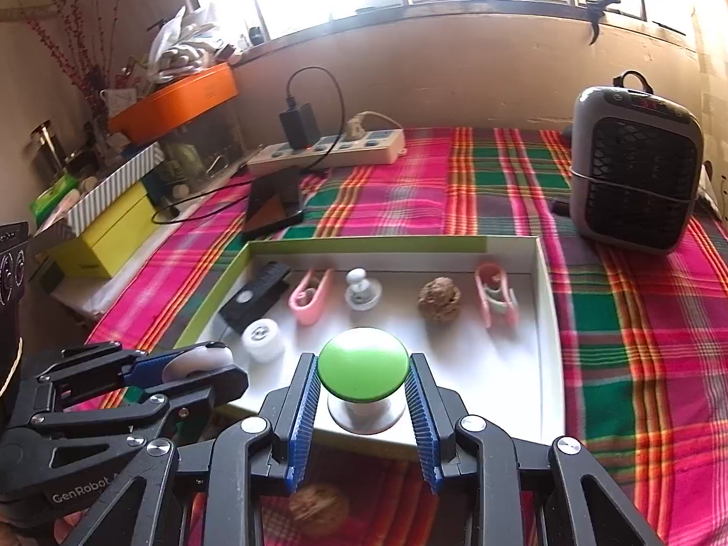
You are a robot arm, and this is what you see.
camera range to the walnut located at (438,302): 19.5 centimetres
